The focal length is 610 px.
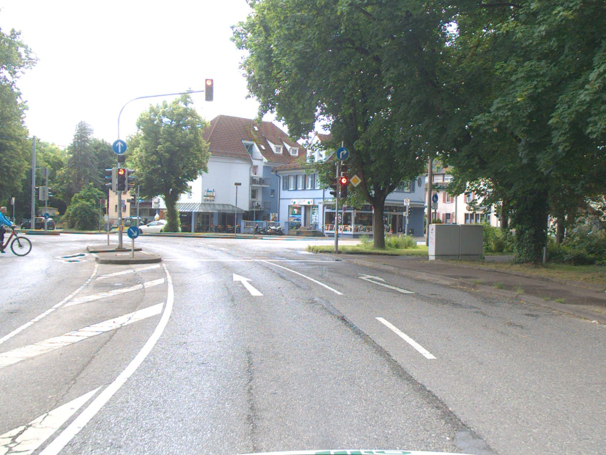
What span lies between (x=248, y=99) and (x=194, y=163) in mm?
31382

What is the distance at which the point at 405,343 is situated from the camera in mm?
7591

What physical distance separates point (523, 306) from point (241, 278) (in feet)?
24.3

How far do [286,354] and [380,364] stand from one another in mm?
1157

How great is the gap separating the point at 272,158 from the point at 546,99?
67.1m

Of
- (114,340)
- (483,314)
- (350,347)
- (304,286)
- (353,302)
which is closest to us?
(350,347)

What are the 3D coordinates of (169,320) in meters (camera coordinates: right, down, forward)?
(-2.03, 1.34, 9.45)

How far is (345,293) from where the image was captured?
12728 mm

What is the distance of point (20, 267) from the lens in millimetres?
19350

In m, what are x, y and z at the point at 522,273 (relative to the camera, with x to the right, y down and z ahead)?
(5.82, 1.17, 16.01)

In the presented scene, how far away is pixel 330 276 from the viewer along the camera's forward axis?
16.2 meters

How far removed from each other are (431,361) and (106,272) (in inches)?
499

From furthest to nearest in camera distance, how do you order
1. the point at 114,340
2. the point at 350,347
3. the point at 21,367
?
1. the point at 114,340
2. the point at 350,347
3. the point at 21,367

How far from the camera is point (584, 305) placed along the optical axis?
10090 millimetres

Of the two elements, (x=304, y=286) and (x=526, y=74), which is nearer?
(x=526, y=74)

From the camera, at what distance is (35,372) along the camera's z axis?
6357 mm

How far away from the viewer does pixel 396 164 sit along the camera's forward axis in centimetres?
3100

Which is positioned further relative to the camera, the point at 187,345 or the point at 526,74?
the point at 526,74

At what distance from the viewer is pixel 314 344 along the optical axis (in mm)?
7636

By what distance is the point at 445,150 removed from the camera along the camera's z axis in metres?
19.4

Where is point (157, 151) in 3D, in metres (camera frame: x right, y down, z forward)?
(-12.28, -6.08, 52.30)

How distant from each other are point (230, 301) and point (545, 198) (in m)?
12.3
